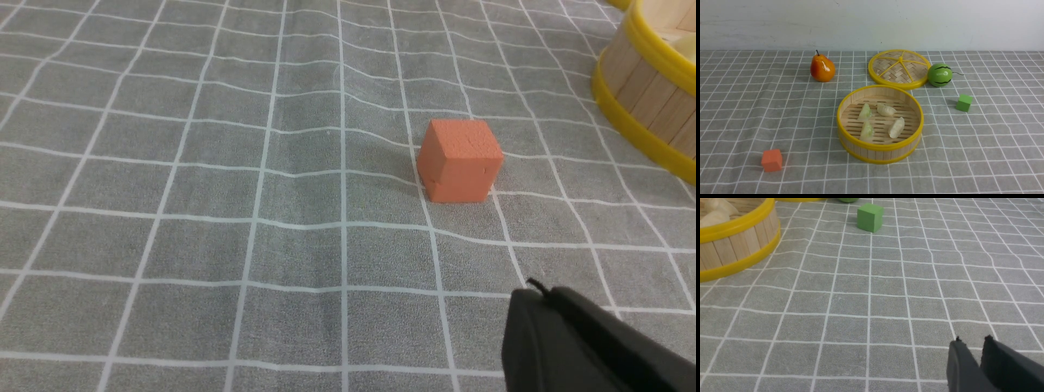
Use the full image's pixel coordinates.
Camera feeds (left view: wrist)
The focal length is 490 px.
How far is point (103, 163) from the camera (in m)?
0.270
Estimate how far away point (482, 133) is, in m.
0.285
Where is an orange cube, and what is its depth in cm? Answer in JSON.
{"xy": [461, 160], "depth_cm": 26.8}
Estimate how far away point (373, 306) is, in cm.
23.0
